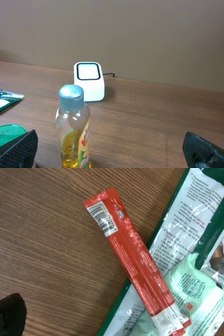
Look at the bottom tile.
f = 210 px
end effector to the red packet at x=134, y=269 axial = 8.4 centimeters
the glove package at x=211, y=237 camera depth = 23.2 centimeters
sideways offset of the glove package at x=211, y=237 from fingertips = 8.6 centimeters to the right
